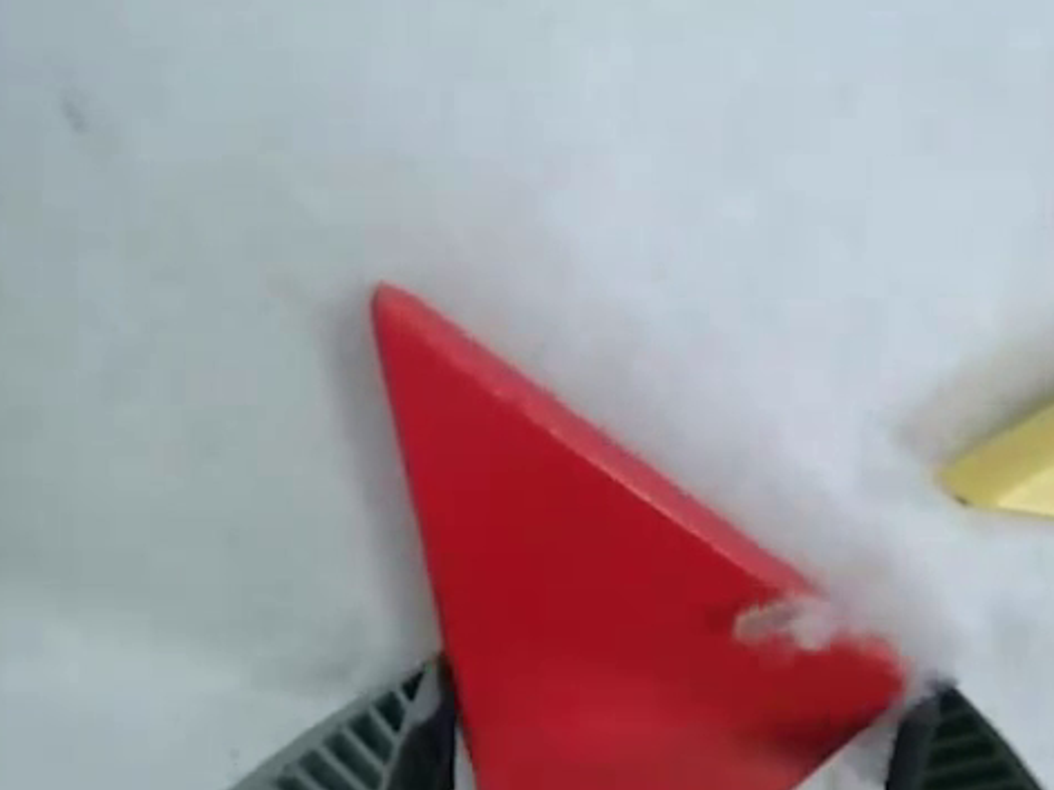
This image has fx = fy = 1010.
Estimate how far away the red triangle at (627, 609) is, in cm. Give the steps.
Real span ≈ 3.9 cm
Edges: (446, 650), (796, 572)
Span in pixels = √((796 - 446)² + (650 - 572)²) = 359 px
Depth = focal length × real span / span in pixels = 1010 × 3.9 / 359 = 11.0 cm
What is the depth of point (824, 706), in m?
0.113
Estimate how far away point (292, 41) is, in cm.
8.8
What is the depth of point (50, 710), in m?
0.121
